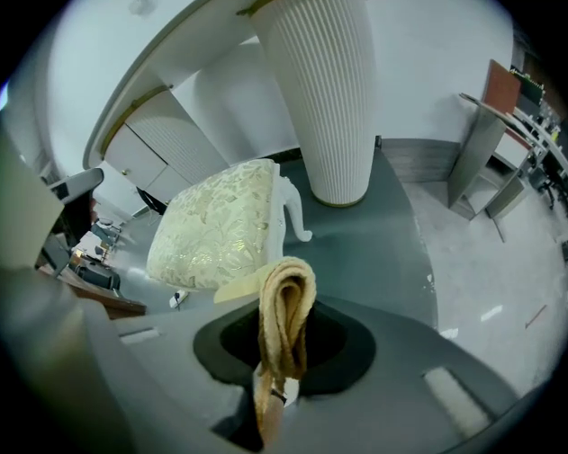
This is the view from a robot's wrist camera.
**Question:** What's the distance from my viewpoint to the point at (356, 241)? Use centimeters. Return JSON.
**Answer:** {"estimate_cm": 51.3}

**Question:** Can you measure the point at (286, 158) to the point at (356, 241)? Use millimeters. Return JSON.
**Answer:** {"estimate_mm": 701}

